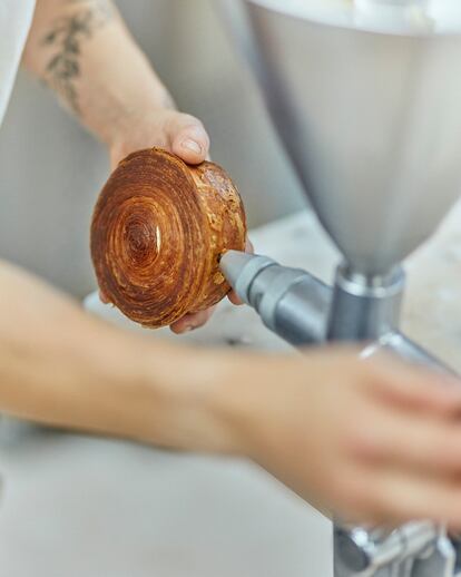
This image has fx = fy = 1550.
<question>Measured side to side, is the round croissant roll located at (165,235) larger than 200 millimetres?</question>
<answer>no</answer>
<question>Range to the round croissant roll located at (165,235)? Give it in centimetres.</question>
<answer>95.2</answer>
